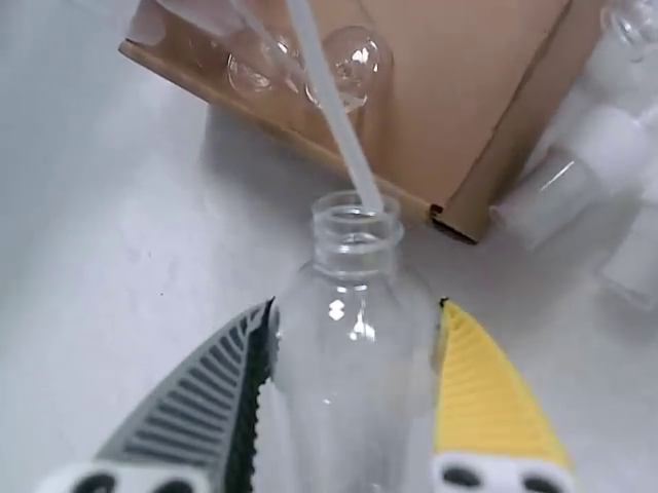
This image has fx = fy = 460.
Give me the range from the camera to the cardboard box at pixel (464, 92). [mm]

Approx. 177 mm

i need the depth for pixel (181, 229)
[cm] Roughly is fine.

Approx. 24 cm

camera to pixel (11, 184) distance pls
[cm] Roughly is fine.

Approx. 35 cm

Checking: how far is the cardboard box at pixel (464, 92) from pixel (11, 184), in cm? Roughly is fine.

Approx. 34 cm

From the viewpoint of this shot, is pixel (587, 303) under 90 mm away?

No

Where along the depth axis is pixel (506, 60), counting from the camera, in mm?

Approx. 170 mm

